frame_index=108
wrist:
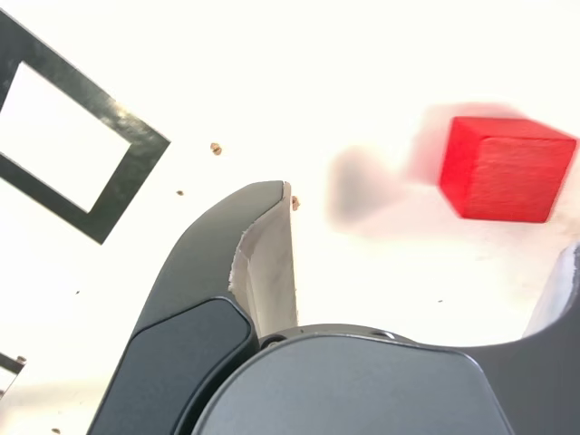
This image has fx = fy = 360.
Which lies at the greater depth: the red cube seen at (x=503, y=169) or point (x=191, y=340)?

The red cube seen at (x=503, y=169) is the farther one.

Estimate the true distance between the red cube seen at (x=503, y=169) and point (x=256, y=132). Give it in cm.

Just about 12 cm.

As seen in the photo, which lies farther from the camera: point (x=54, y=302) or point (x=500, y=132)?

I think point (x=54, y=302).

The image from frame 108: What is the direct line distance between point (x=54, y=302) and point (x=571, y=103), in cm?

About 36 cm apart.

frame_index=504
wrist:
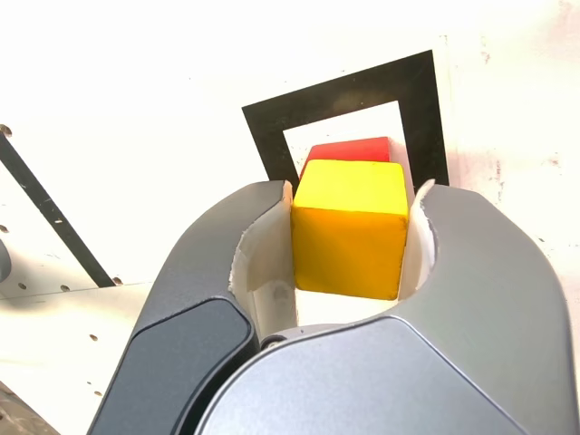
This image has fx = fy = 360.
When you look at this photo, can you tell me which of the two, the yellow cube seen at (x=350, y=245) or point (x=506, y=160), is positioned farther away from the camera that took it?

The farther one is point (x=506, y=160).

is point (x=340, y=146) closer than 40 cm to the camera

yes

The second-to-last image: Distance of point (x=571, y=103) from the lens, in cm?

The camera is 18 cm from point (x=571, y=103).

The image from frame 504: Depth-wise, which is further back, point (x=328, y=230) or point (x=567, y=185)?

I'd go with point (x=567, y=185).

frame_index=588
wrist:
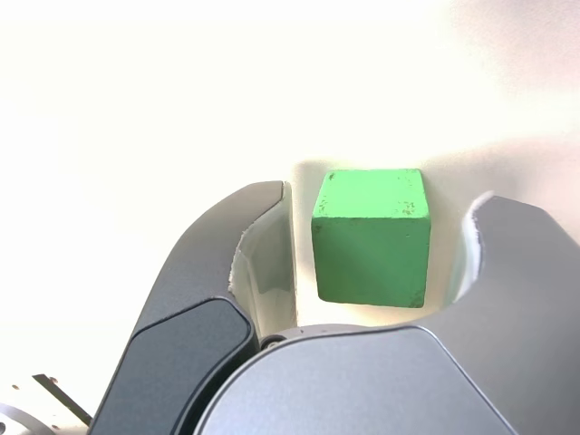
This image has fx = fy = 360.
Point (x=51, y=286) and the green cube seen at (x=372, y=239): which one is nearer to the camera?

the green cube seen at (x=372, y=239)

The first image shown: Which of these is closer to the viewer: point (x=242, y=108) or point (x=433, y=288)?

Point (x=242, y=108).

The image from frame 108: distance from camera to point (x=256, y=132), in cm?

Maybe 20 cm.

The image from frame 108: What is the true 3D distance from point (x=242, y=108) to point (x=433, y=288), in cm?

17 cm

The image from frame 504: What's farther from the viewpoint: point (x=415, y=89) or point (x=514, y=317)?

Looks like point (x=415, y=89).

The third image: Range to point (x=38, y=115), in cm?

Maybe 18 cm.

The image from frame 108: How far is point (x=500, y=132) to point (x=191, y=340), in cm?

~15 cm

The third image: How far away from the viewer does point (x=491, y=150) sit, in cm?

Roughly 14 cm.

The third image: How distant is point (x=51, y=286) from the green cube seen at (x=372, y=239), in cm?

It comes to 24 cm.

